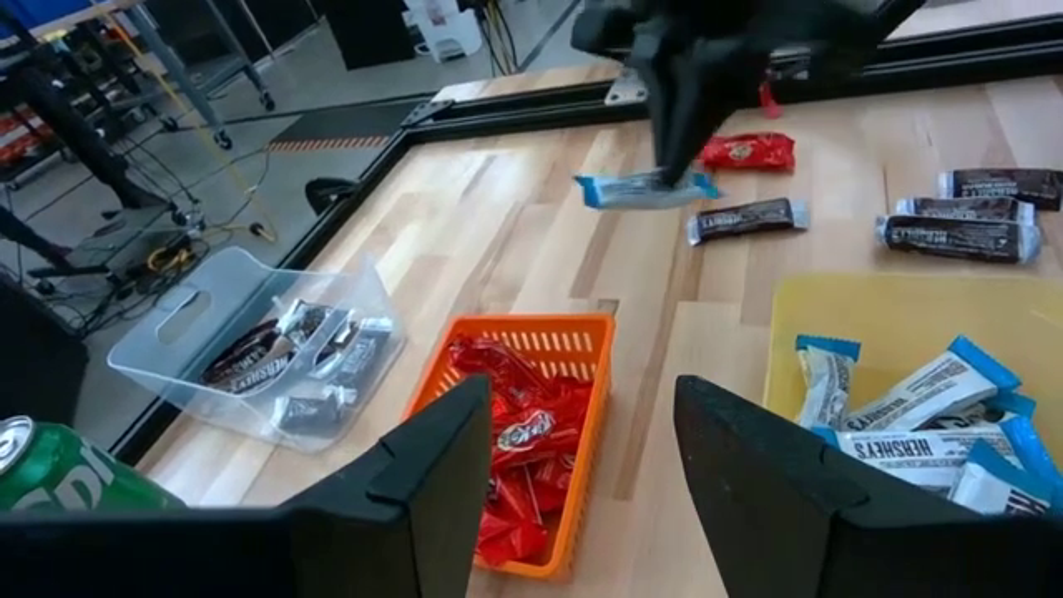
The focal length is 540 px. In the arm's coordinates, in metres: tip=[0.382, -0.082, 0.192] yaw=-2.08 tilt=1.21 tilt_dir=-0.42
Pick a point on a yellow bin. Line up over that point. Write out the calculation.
Yellow bin: pixel (899, 313)
Going straight down, the gripper lands: below the picture
Error right in the picture: about 0.154 m
Error up in the picture: about 0.143 m
Picture right, in the arm's axes = (cos(yaw), sin(yaw)) = (cos(-2.08), sin(-2.08)) = (-0.487, -0.873)
Picture up, in the arm's axes = (-sin(yaw), cos(yaw)) = (0.873, -0.487)
Move = error right * picture right + error up * picture up = 0.154 * (-0.487, -0.873) + 0.143 * (0.873, -0.487) = (0.050, -0.204) m
New position = tip + move = (0.382, -0.082) + (0.050, -0.204) = (0.432, -0.286) m
Length of the move = sqrt(0.050^2 + (-0.204)^2) = 0.210 m
Lined up to begin with (within 0.02 m)? 0.210 >= 0.02, so no
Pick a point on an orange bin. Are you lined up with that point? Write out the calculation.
Orange bin: pixel (567, 341)
Going straight down, the gripper lands: below the picture
Error right in the picture: about -0.028 m
Error up in the picture: about 0.172 m
Picture right, in the arm's axes = (cos(yaw), sin(yaw)) = (cos(-2.08), sin(-2.08)) = (-0.487, -0.873)
Picture up, in the arm's axes = (-sin(yaw), cos(yaw)) = (0.873, -0.487)
Move = error right * picture right + error up * picture up = -0.028 * (-0.487, -0.873) + 0.172 * (0.873, -0.487) = (0.164, -0.059) m
New position = tip + move = (0.382, -0.082) + (0.164, -0.059) = (0.546, -0.141) m
Length of the move = sqrt(0.164^2 + (-0.059)^2) = 0.174 m
Lined up (within 0.02 m)? 0.174 >= 0.02, so no
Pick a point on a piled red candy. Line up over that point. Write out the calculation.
Piled red candy: pixel (540, 404)
Going straight down, the gripper lands: below the picture
Error right in the picture: about -0.048 m
Error up in the picture: about 0.131 m
Picture right, in the arm's axes = (cos(yaw), sin(yaw)) = (cos(-2.08), sin(-2.08)) = (-0.487, -0.873)
Picture up, in the arm's axes = (-sin(yaw), cos(yaw)) = (0.873, -0.487)
Move = error right * picture right + error up * picture up = -0.048 * (-0.487, -0.873) + 0.131 * (0.873, -0.487) = (0.138, -0.022) m
New position = tip + move = (0.382, -0.082) + (0.138, -0.022) = (0.520, -0.104) m
Length of the move = sqrt(0.138^2 + (-0.022)^2) = 0.140 m
Lined up to begin with (within 0.02 m)? 0.140 >= 0.02, so no
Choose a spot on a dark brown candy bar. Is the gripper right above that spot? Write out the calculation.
Dark brown candy bar: pixel (1032, 185)
Going straight down, the gripper lands: below the picture
Error right in the picture: about 0.292 m
Error up in the picture: about 0.255 m
Picture right, in the arm's axes = (cos(yaw), sin(yaw)) = (cos(-2.08), sin(-2.08)) = (-0.487, -0.873)
Picture up, in the arm's axes = (-sin(yaw), cos(yaw)) = (0.873, -0.487)
Move = error right * picture right + error up * picture up = 0.292 * (-0.487, -0.873) + 0.255 * (0.873, -0.487) = (0.080, -0.379) m
New position = tip + move = (0.382, -0.082) + (0.080, -0.379) = (0.462, -0.461) m
Length of the move = sqrt(0.080^2 + (-0.379)^2) = 0.387 m
Lined up (within 0.02 m)? 0.387 >= 0.02, so no
